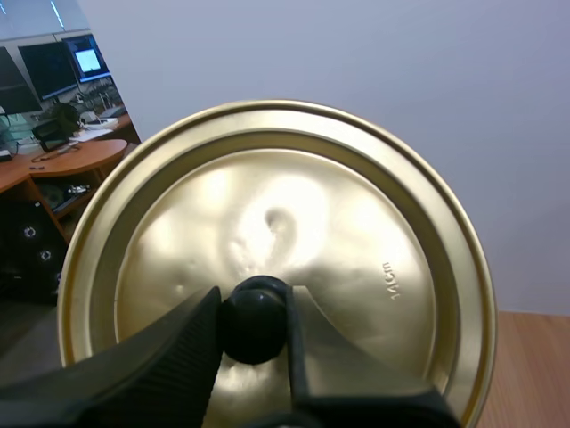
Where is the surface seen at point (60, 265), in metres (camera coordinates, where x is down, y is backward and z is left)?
(0.307, -2.026, 1.365)

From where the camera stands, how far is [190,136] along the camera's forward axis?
158 millimetres

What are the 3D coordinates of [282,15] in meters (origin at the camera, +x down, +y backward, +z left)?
(-0.245, -0.427, 0.011)

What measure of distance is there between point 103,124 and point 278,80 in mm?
2471

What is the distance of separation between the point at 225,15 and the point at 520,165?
1.420 ft

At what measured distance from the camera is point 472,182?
48.6 cm

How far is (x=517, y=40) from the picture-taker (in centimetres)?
38.1

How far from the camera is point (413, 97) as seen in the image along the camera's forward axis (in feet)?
1.446

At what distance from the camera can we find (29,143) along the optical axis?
2260 mm

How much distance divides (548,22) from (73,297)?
0.492 m

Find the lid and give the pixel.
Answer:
(356, 232)

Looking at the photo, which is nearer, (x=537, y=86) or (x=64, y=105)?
(x=537, y=86)

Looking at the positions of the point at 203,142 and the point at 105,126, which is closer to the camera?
the point at 203,142

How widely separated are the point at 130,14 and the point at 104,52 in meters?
0.079

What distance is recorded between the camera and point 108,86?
319.4 cm

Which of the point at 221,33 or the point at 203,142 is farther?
the point at 221,33

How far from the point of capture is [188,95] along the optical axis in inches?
20.40

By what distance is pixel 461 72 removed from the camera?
16.19 inches
